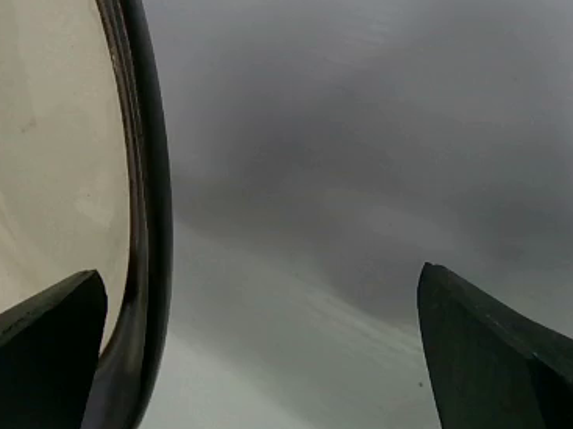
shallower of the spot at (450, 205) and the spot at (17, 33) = The spot at (17, 33).
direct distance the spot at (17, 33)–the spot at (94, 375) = 10cm.
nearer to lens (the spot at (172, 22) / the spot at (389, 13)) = The spot at (389, 13).
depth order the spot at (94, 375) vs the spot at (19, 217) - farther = The spot at (19, 217).
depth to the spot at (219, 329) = 35cm.
